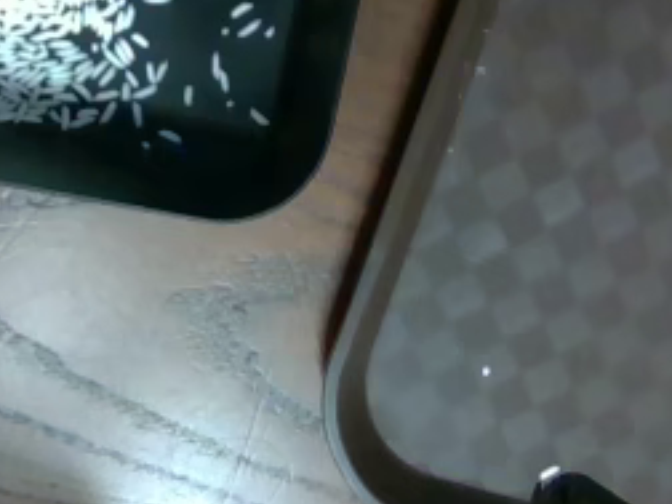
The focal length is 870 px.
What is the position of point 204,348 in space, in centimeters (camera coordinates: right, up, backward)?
(-4.0, -2.8, -25.7)

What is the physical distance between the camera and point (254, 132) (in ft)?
0.78

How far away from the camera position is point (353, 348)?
0.26 metres

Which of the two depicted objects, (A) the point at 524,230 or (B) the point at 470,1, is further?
(A) the point at 524,230

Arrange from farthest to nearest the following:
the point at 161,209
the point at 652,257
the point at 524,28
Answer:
the point at 652,257
the point at 524,28
the point at 161,209

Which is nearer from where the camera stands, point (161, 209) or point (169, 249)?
point (161, 209)

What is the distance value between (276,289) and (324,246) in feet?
0.06

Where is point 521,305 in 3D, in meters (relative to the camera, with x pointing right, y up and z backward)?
(0.054, -0.016, -0.266)

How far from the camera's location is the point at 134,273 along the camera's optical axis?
9.75 inches

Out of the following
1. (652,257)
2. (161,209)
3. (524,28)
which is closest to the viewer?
(161,209)

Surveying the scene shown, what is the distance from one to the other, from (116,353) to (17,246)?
0.140 feet

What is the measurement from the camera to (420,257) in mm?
256

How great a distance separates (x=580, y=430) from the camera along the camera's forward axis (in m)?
0.28

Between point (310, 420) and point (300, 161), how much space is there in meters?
0.09

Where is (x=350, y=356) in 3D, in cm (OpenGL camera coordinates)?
(0.4, -3.0, -25.8)

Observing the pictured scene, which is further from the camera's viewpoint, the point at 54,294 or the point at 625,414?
the point at 625,414

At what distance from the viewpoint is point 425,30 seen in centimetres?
24.2

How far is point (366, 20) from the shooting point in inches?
9.39

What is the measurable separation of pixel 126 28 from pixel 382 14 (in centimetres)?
7.0

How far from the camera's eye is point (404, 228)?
9.89 inches

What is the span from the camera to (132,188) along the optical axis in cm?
22.9

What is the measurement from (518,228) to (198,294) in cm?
9.5

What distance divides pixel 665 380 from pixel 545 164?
0.266 ft
